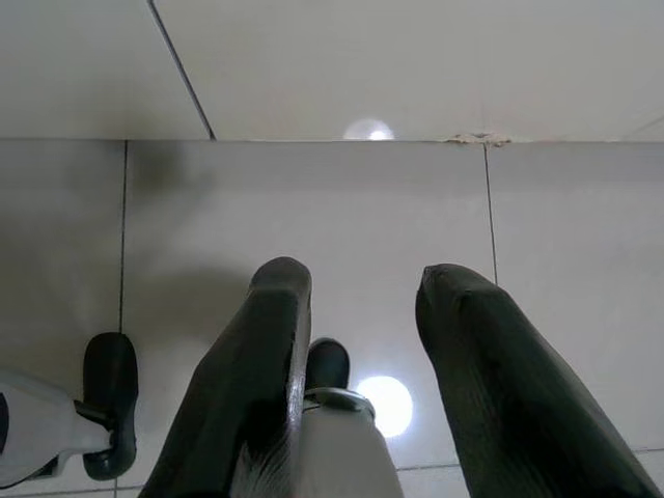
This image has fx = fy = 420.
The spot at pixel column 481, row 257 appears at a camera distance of 66.7 cm.
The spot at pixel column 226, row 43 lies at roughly 36.5 cm from the camera.
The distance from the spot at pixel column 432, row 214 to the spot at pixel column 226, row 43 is 41.7 cm.
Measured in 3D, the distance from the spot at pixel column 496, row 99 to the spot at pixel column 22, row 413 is 57.4 cm.
